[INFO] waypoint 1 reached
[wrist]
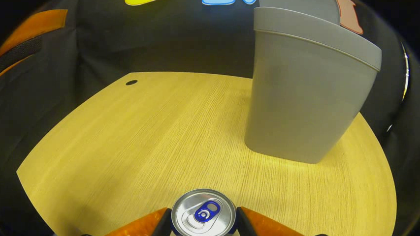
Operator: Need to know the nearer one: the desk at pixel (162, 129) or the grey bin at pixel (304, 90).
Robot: The grey bin
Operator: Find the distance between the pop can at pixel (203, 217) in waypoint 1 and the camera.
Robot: 10.6 cm
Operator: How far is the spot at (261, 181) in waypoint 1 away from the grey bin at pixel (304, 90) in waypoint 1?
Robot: 17.9 cm
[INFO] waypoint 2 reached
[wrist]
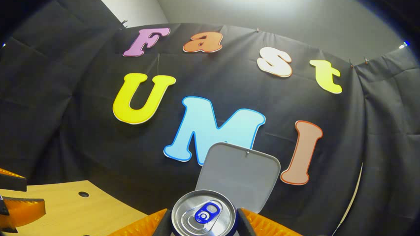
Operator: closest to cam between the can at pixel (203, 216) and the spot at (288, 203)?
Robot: The can at pixel (203, 216)
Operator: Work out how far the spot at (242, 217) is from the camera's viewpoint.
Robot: 10.9 cm
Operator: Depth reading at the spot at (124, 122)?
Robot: 66.6 cm
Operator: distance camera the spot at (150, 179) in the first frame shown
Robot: 23.5 cm
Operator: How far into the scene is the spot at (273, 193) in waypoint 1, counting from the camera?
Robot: 21.3 cm
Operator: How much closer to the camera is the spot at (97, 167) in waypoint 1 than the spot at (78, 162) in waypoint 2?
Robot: 36.2 cm
